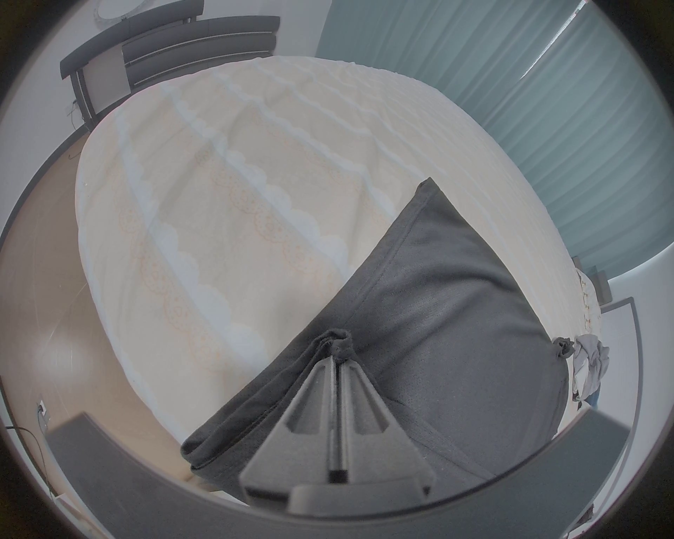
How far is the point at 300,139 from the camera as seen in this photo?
6.17 inches

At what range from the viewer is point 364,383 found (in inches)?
2.62

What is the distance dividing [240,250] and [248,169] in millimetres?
71

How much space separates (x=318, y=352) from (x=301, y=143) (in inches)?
7.08

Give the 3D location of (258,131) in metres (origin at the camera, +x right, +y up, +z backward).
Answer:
(-0.077, 0.137, -0.145)

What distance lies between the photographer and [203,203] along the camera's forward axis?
0.343 ft

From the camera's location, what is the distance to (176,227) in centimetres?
9.4

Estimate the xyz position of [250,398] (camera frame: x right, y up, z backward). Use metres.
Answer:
(-0.044, -0.067, -0.077)

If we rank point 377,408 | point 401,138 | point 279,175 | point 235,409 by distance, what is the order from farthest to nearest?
point 401,138 > point 279,175 > point 235,409 > point 377,408

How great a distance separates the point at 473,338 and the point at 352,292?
123 millimetres

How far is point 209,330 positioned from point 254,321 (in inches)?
1.02

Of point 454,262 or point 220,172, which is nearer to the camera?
point 220,172

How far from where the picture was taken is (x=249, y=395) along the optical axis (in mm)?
79

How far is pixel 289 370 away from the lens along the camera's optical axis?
8.8cm

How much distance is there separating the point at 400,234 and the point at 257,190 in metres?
0.116

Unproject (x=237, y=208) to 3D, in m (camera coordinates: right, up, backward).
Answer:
(-0.067, 0.041, -0.112)

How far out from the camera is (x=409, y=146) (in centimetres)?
21.9

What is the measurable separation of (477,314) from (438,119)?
0.494 metres

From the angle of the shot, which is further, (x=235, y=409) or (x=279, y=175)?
(x=279, y=175)

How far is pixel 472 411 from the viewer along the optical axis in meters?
0.109

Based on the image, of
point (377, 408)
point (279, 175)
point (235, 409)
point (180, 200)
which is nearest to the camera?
point (377, 408)

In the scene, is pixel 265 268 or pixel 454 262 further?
pixel 454 262

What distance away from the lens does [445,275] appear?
14.0 cm
